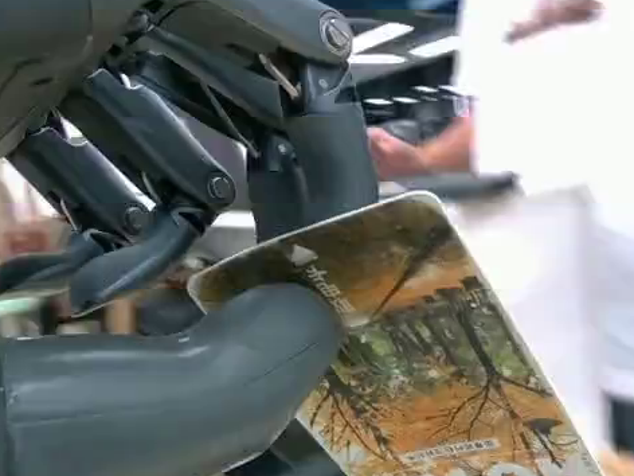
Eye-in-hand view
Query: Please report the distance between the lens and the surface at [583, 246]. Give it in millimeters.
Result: Depth: 446 mm.
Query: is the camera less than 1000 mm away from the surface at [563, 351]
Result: Yes
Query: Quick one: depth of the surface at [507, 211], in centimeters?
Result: Roughly 41.0 cm.
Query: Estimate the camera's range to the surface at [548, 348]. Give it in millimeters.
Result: Around 439 mm.
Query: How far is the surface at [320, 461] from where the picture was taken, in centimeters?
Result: Its depth is about 46.3 cm.
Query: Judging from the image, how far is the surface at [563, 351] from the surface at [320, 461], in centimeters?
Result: 21.1 cm or so.
